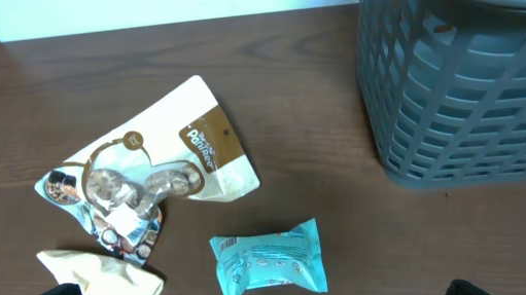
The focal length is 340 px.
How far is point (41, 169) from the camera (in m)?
0.506
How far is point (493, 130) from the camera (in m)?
0.279
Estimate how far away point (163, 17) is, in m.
0.630
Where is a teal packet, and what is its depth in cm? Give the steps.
Pixel: (271, 260)
Endpoints: (218, 274), (320, 255)
Apparent size = sqrt((320 - 218)**2 + (274 - 255)**2) = 104 px
Physical size ~ 11.0 cm
Depth = focal length * physical size / apparent size = 340 * 11.0 / 104 = 36.0 cm
